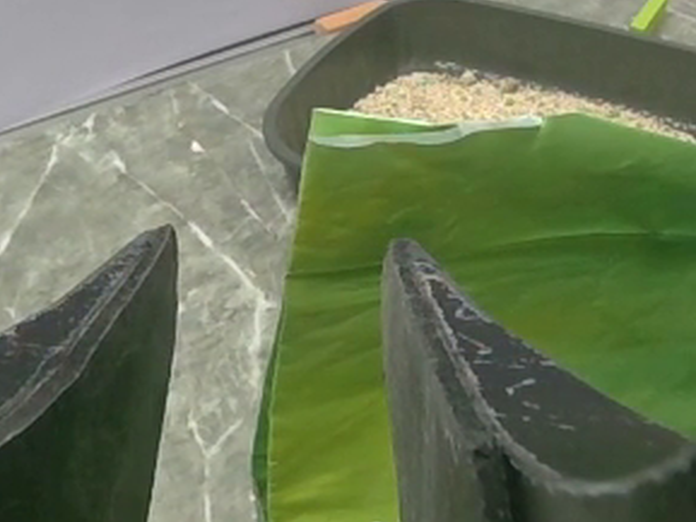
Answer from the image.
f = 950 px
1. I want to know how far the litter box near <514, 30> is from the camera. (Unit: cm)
Roughly 73.6 cm from the viewpoint.
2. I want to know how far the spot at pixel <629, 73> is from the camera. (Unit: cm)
Roughly 70.9 cm from the viewpoint.
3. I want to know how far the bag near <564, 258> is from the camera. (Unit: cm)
Roughly 21.3 cm from the viewpoint.
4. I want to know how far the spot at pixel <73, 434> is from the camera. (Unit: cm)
Roughly 9.1 cm from the viewpoint.
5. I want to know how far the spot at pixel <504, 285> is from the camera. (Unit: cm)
Roughly 21.2 cm from the viewpoint.
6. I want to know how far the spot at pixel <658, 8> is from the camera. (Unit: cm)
Roughly 80.8 cm from the viewpoint.
